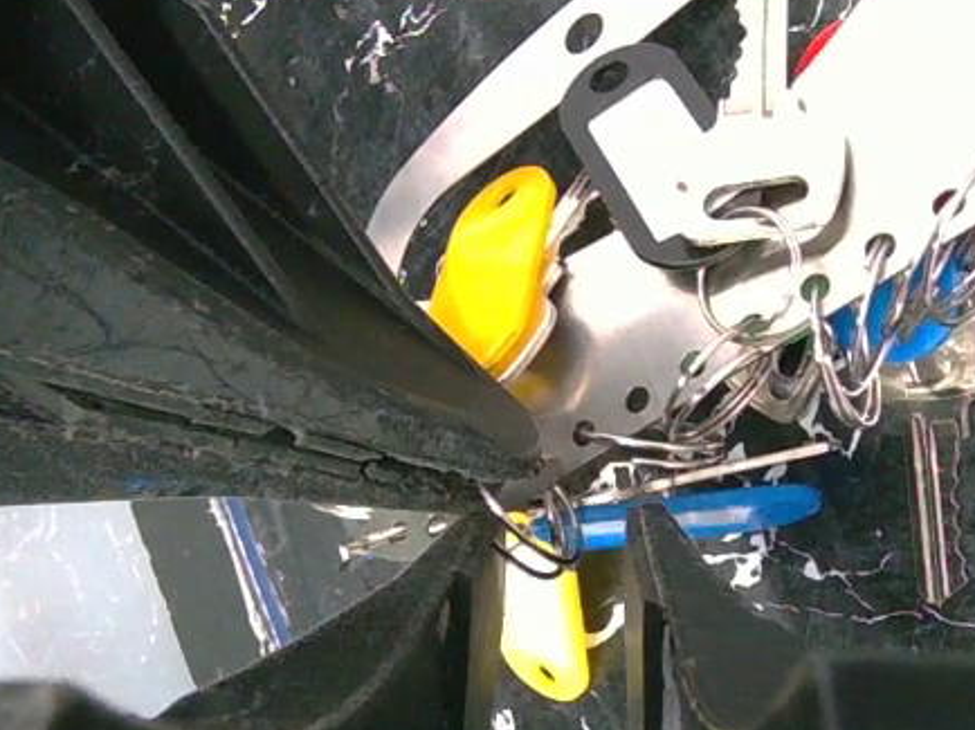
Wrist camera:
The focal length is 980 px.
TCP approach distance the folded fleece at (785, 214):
no folded fleece in view
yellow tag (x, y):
(549, 634)
